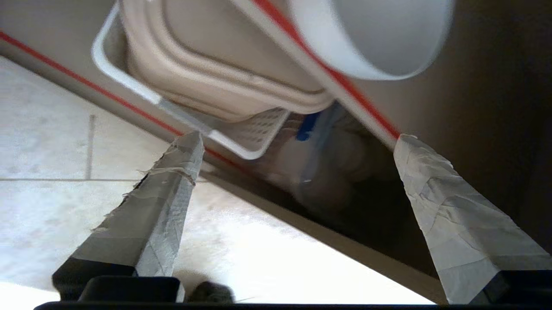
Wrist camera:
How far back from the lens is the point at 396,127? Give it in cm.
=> 26.9 cm
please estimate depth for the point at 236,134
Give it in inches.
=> 20.0 in
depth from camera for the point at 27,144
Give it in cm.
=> 49.0 cm
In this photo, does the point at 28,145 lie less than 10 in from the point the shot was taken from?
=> No
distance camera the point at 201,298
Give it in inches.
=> 26.5 in
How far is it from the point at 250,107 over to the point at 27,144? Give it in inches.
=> 16.1 in
